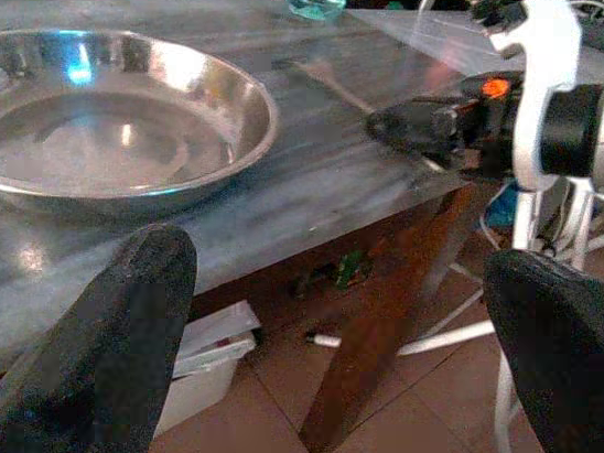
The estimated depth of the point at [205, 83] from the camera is 26.6 cm.
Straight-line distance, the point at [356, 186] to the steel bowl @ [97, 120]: 14.6 cm.
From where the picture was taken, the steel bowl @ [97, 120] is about 24.3 cm away.
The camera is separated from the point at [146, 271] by 7.7 cm.
